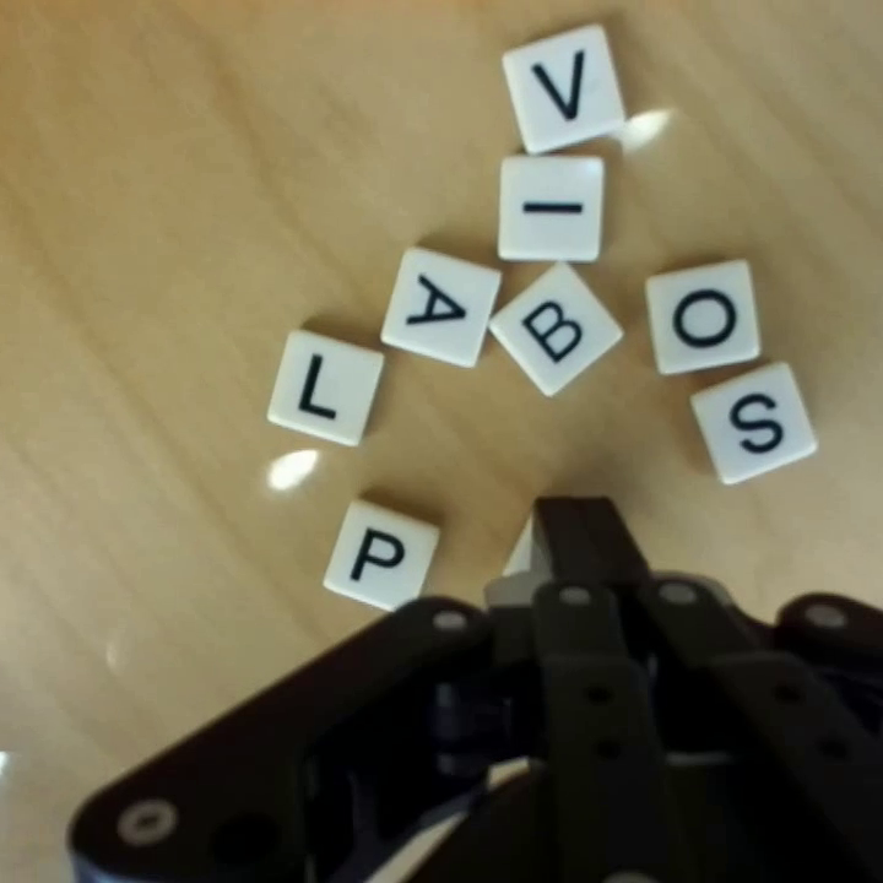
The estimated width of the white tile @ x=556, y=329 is nineteen millimetres.
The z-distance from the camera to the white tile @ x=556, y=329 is one hundred sixty-eight millimetres.
